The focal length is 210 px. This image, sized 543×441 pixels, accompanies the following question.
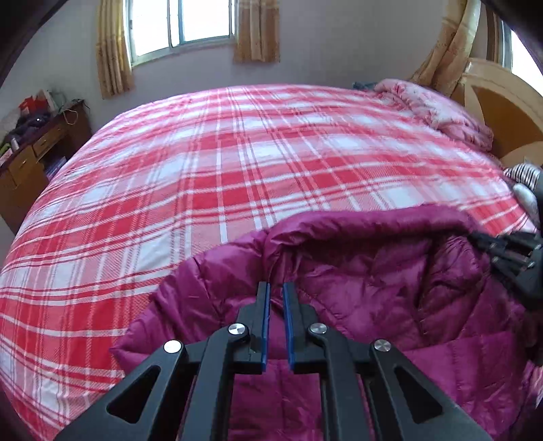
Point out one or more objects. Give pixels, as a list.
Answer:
- rumpled pink quilt [437, 108]
- wooden headboard [502, 105]
- curtained window [183, 24]

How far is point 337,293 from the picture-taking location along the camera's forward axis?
0.147 m

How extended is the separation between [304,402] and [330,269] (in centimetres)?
10.1

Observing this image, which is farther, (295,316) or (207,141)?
(207,141)

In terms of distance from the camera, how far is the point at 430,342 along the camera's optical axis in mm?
125

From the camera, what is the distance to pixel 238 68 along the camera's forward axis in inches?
53.78

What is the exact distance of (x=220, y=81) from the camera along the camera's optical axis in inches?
56.60

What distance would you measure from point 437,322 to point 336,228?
12.9 centimetres

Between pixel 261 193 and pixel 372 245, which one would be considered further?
pixel 261 193

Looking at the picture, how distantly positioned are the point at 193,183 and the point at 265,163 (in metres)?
0.118

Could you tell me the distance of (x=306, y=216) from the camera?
16.6 cm

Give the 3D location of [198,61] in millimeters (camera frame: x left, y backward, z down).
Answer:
(641, -1253, -1475)

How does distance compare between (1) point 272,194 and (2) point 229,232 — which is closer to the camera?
(2) point 229,232

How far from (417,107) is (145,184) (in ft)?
3.378

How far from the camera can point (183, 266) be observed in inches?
6.22

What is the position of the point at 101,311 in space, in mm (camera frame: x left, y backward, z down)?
(188, -160, 85)

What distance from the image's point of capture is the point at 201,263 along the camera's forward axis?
15.9cm

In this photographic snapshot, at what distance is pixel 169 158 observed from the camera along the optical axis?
13.73 inches
